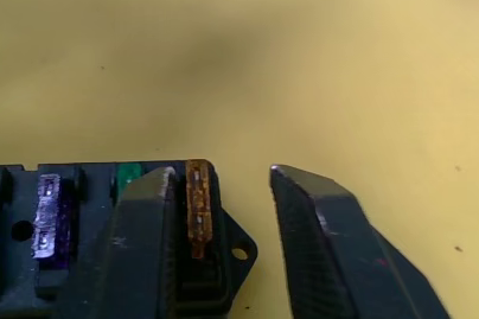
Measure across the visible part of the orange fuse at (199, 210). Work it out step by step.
True size ≈ 2.2 cm
Edge pixels: (197, 160), (201, 258)
Size in the image = √((201 − 197)² + (258 − 160)²) = 98 px
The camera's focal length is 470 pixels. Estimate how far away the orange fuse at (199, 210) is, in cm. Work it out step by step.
Distance from the camera = focal length × true size ÷ size in the image = 470 × 2.2 ÷ 98 = 10.6 cm
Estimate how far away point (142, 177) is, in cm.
9.7
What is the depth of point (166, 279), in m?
0.064
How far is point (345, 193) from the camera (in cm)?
8.0
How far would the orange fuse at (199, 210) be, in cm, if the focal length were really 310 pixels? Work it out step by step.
Distance from the camera = focal length × true size ÷ size in the image = 310 × 2.2 ÷ 98 = 7.0 cm
